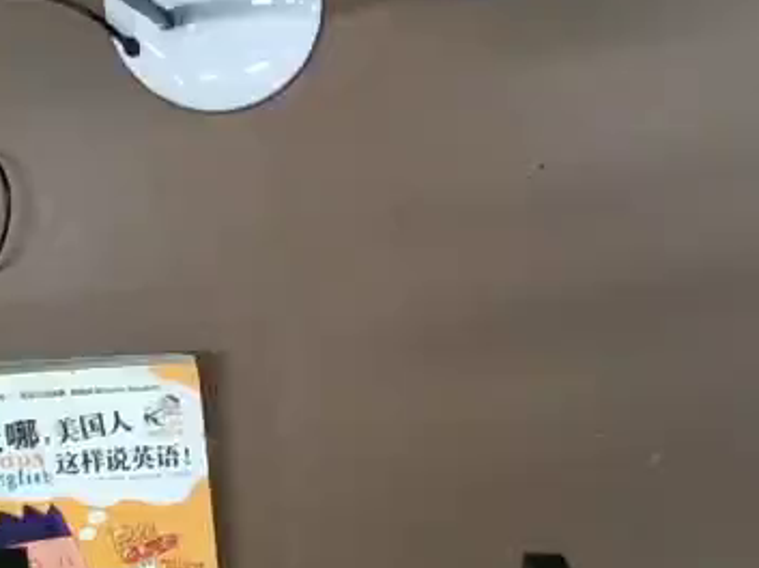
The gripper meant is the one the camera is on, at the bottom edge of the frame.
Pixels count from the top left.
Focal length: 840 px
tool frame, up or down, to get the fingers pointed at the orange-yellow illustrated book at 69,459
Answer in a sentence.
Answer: Go down.
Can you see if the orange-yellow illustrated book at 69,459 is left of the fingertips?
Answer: Yes.
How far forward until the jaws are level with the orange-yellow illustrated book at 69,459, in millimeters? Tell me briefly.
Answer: 376 mm along the approach axis.
